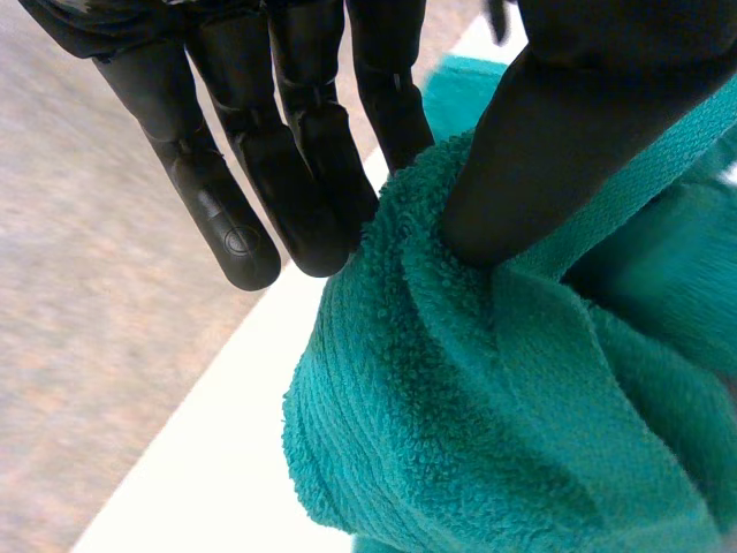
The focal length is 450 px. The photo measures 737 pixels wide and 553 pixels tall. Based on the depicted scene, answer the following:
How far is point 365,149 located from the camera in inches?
27.00

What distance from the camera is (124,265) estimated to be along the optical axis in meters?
0.612

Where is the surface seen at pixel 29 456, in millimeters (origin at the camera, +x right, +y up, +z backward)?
(-442, -229, -582)

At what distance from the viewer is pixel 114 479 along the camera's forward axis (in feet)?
2.033

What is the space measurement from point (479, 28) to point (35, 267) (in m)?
0.681

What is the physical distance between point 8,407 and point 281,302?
0.380 metres

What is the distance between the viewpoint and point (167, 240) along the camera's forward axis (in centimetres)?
63.5

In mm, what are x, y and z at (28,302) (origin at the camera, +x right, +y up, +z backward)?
(-430, -28, -564)

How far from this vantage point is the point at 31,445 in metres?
0.582

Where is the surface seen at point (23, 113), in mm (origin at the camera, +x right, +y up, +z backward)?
(-419, 202, -542)

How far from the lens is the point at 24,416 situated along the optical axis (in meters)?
0.576

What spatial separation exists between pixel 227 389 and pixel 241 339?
0.078 meters

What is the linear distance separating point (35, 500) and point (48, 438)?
8.3cm

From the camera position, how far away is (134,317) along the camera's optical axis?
24.62 inches

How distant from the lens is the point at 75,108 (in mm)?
566

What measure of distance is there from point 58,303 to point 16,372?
9.8 cm

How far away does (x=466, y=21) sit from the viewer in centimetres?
79.4

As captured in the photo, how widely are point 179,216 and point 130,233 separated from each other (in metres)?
0.067
